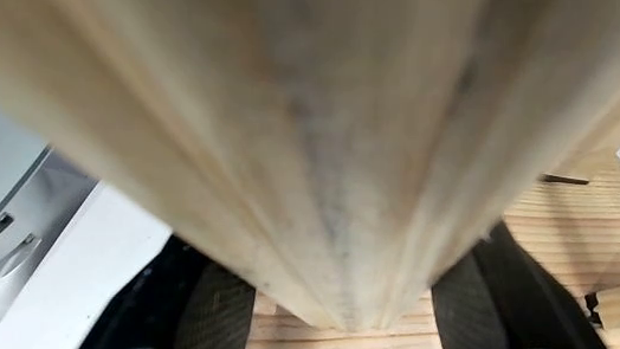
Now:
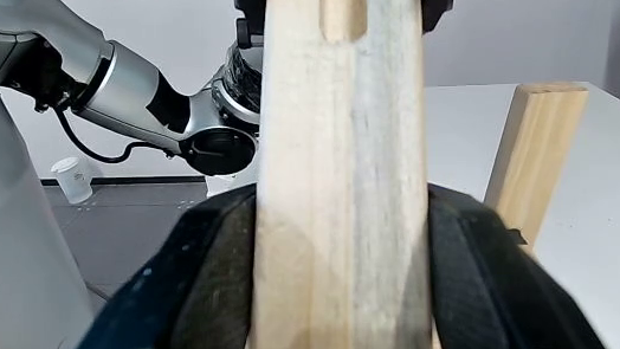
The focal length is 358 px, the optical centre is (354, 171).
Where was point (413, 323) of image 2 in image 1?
moved
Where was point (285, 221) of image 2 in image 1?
moved
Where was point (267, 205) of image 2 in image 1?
moved
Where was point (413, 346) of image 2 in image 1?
moved
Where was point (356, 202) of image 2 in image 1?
moved
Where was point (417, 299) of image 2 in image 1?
moved
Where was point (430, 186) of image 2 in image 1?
moved
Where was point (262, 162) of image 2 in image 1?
moved
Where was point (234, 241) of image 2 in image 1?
on the gripper
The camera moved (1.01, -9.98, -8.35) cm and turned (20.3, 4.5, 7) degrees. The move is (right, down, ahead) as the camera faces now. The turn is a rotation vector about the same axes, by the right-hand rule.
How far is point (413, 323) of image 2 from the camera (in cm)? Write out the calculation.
In image 1: it moved, so can't triangulate
Depth by eye ≈ 7.6 cm
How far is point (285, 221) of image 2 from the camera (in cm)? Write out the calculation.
In image 1: it moved, so can't triangulate
Depth by eye ≈ 8.2 cm
